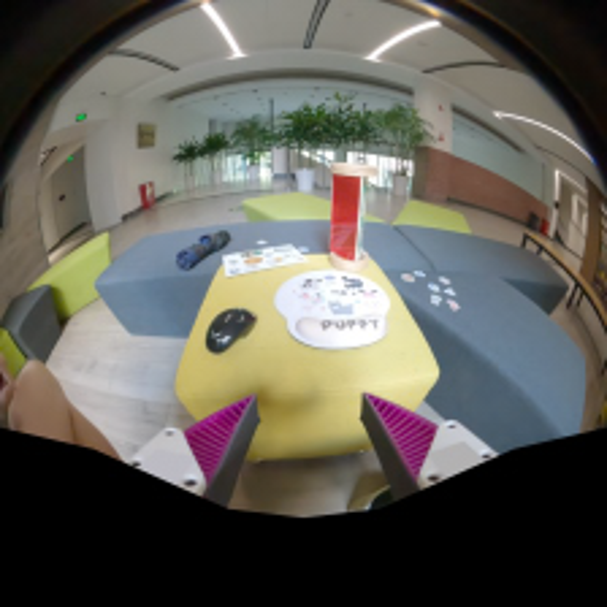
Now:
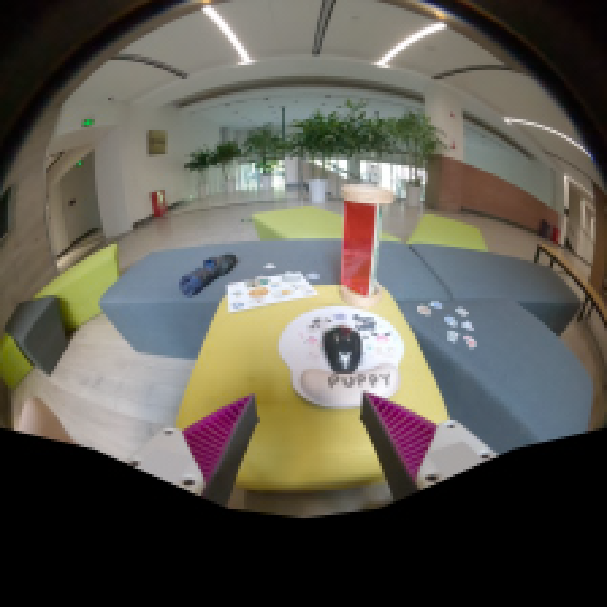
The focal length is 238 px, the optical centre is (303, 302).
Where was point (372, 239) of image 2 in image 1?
[358, 208]
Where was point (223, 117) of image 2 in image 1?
[212, 110]
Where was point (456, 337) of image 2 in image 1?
[440, 300]
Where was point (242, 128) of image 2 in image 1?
[230, 120]
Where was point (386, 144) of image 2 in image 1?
[373, 136]
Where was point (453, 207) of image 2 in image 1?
[440, 197]
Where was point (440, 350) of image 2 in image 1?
[424, 311]
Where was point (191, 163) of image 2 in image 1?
[179, 155]
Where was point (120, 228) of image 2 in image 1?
[109, 221]
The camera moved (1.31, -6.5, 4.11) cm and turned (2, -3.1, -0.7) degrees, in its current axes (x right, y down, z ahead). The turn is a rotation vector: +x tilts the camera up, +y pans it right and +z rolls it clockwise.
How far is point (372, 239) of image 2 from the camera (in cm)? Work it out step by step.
Same point in image 1: (358, 208)
Lens distortion: too large to triangulate
Depth ≈ 43.6 cm
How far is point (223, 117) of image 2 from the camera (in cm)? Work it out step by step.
Same point in image 1: (212, 110)
Lens distortion: too large to triangulate
Depth ≈ 498.0 cm
